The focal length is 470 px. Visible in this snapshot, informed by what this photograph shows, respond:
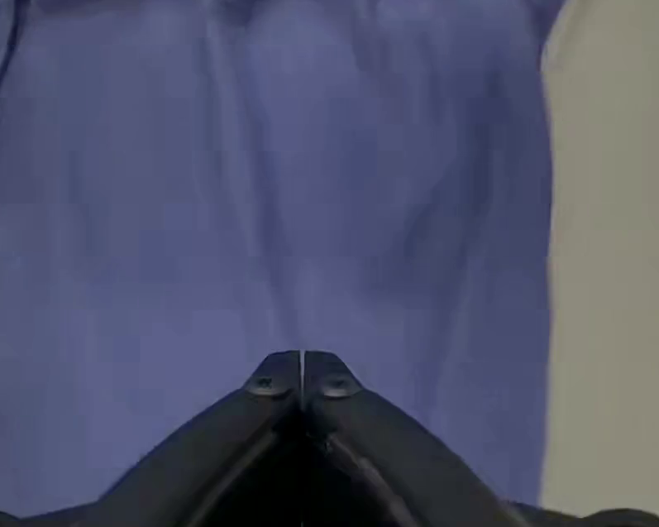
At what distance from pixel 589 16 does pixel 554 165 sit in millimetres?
97

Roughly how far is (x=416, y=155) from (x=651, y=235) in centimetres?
12.1

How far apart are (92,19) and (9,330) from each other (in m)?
0.212

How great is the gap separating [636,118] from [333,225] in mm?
164

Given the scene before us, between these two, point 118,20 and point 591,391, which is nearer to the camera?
point 591,391

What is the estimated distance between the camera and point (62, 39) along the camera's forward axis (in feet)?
0.862

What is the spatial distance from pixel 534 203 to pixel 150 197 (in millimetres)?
194

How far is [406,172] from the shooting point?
0.214 metres

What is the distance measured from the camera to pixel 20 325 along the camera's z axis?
240 mm

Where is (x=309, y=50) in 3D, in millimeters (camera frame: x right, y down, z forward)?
(-10, -111, 229)

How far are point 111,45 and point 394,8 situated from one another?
0.591 ft

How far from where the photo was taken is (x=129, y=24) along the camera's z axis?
254mm

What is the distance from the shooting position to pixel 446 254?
209 mm

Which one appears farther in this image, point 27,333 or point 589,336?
point 27,333

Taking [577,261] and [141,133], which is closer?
[577,261]

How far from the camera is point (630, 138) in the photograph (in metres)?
0.199

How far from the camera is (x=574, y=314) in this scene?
0.192m

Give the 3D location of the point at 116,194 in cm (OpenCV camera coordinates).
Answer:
(-11.9, -3.5, 24.3)

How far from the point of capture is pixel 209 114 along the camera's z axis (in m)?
0.236

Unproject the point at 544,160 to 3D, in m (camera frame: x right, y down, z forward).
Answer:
(0.103, -0.044, 0.206)

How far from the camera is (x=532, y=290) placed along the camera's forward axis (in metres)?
0.198
